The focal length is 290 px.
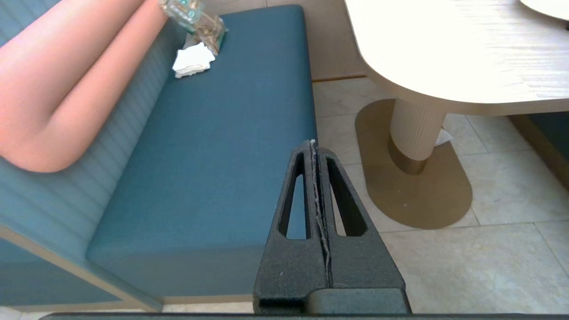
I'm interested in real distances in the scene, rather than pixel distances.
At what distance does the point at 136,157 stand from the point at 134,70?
23.9 cm

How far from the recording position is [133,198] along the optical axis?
67.9cm

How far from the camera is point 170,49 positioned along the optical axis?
1.06 m

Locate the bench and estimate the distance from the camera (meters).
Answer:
(213,146), 0.758 meters

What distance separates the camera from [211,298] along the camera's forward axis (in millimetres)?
837

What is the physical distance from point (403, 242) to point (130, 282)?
0.85 metres

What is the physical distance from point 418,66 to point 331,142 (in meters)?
0.94

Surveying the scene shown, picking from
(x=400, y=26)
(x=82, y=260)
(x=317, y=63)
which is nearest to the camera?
(x=400, y=26)

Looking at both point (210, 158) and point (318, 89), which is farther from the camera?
point (318, 89)

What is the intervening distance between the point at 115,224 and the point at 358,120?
112.0 centimetres

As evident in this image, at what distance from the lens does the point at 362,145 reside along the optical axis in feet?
4.29

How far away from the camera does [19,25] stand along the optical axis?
532 millimetres

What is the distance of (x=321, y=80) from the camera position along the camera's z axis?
5.413 feet

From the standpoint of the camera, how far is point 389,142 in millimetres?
1244

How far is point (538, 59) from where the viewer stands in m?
0.39

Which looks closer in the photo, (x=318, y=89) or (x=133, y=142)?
(x=133, y=142)

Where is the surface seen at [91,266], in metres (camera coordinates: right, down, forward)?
(-0.411, 0.219, 0.614)

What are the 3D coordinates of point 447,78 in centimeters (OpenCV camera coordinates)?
(21.7, -11.3, 38.3)
